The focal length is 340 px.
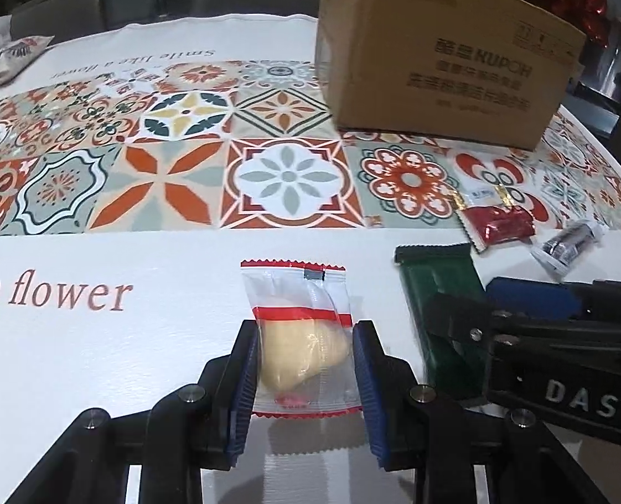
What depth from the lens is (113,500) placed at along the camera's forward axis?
0.168 ft

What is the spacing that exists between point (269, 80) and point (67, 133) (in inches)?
8.80

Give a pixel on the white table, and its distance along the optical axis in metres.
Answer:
(34, 367), 0.128 metres

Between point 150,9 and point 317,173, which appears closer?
point 317,173

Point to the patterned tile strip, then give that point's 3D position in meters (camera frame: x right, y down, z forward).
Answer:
(167, 179), at (-0.101, -0.051, 0.222)

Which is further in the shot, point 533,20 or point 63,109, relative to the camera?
point 63,109

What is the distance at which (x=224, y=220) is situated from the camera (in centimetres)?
20.3

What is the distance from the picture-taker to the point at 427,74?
0.237 meters

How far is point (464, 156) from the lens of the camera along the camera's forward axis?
11.02 inches

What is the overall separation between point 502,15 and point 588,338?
25.0 cm

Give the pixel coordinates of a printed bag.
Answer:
(6, 57)

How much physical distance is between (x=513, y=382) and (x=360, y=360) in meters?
0.049

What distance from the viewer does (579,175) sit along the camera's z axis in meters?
0.303

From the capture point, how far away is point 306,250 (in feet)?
0.638

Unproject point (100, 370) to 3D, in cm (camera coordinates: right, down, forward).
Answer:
(-10.2, 5.8, 13.6)

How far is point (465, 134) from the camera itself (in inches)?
11.39

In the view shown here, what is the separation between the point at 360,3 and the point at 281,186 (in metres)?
0.145

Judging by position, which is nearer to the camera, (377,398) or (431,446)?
(431,446)

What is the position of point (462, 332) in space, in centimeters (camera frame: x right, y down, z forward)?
(6.2, 3.3, 12.6)

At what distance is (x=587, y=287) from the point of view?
0.128 metres
